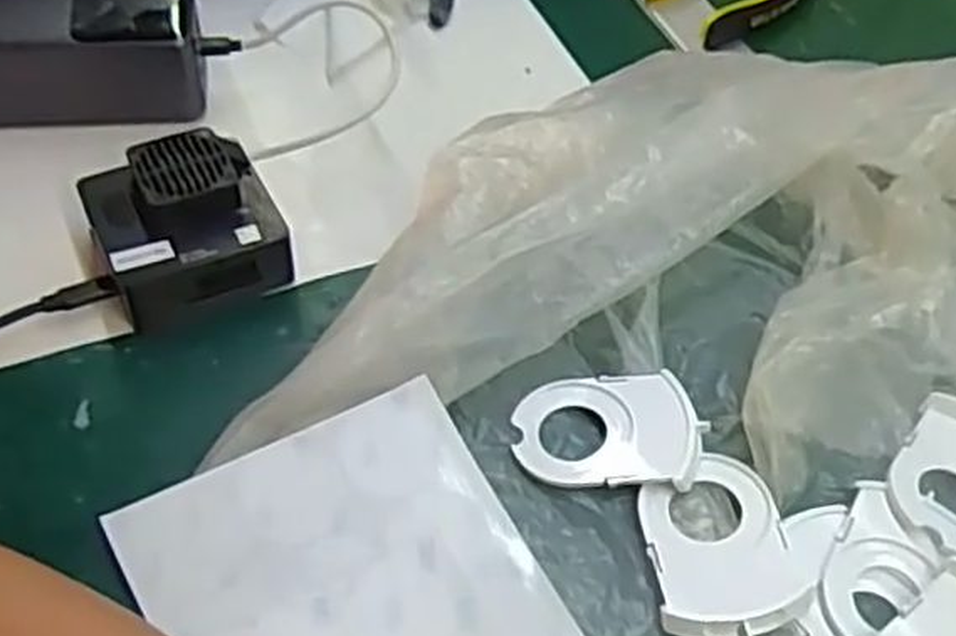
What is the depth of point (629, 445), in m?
0.434
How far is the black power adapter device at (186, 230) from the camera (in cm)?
46.2
